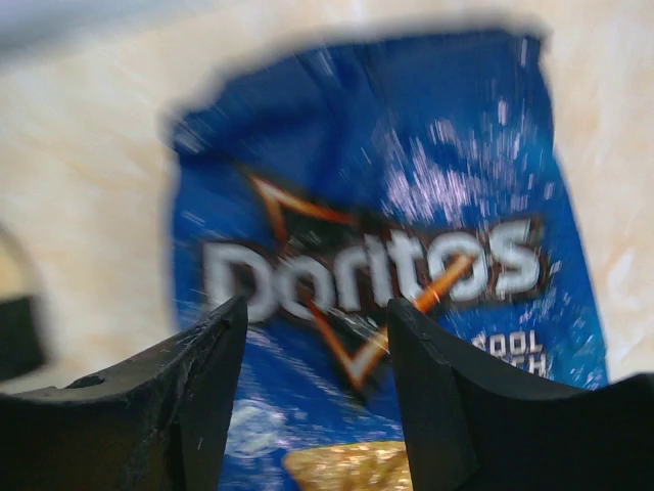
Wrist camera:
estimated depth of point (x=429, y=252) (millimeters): 184
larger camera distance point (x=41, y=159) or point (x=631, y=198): point (x=41, y=159)
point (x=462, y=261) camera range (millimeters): 183
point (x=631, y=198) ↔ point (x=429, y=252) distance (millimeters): 91
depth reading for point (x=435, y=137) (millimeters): 183
